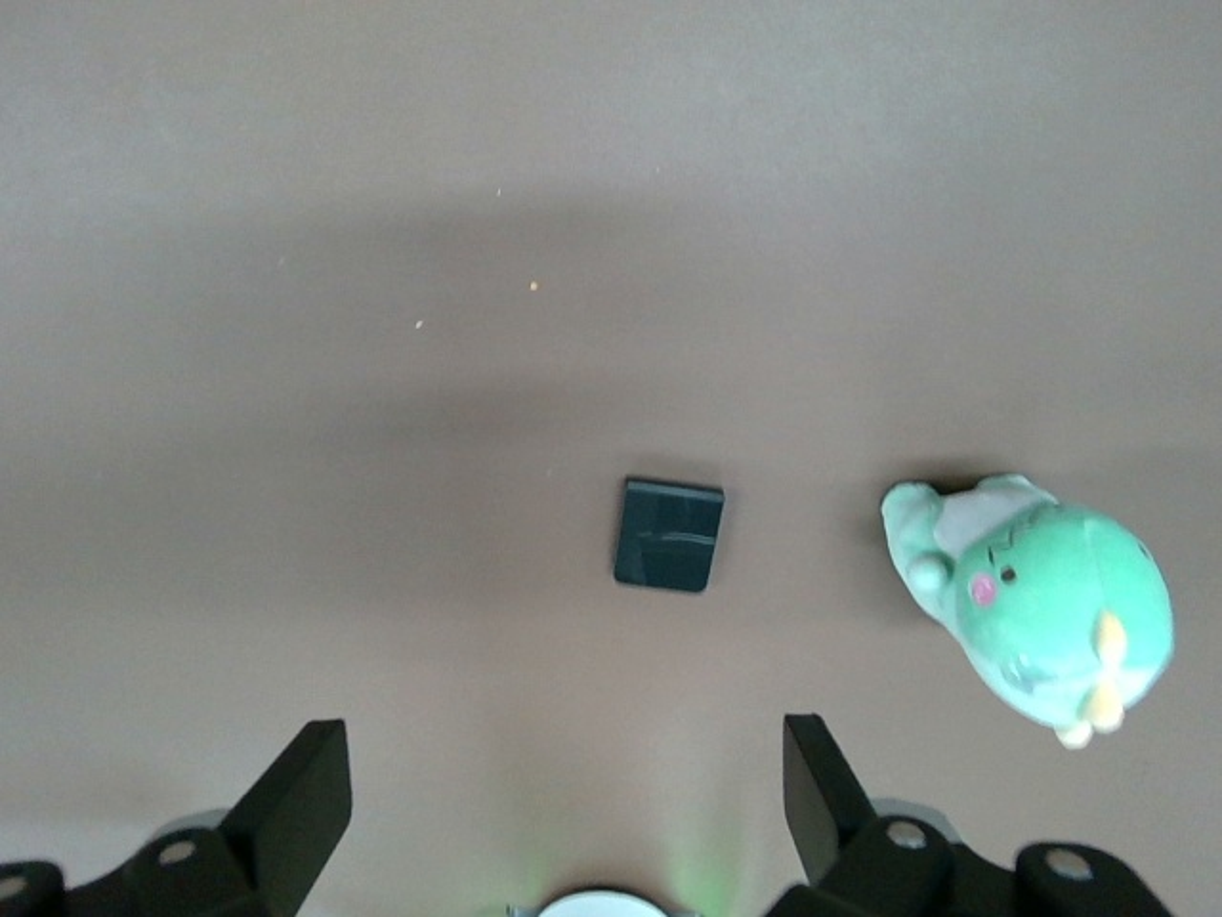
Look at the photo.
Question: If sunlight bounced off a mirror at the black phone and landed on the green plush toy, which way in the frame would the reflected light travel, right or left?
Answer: right

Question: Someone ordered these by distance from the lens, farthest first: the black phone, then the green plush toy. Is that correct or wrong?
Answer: correct

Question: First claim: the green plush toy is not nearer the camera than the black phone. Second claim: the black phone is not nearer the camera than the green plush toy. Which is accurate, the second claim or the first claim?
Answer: the second claim

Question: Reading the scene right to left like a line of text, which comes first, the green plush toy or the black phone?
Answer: the green plush toy

